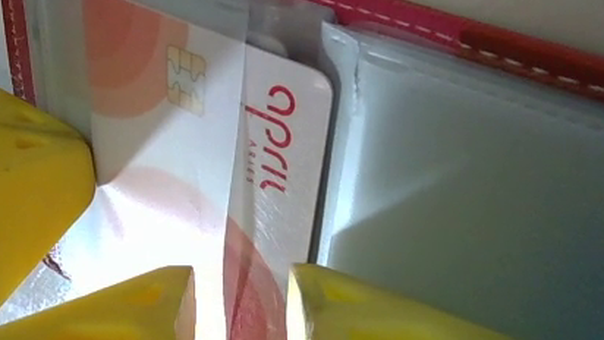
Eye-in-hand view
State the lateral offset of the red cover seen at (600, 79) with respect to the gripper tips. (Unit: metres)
Looks like 0.040 metres to the right.
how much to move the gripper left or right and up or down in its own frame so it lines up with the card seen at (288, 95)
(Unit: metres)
Move the gripper 0.007 metres to the right and 0.031 metres up.
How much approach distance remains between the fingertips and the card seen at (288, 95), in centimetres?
It's 1.0 centimetres.
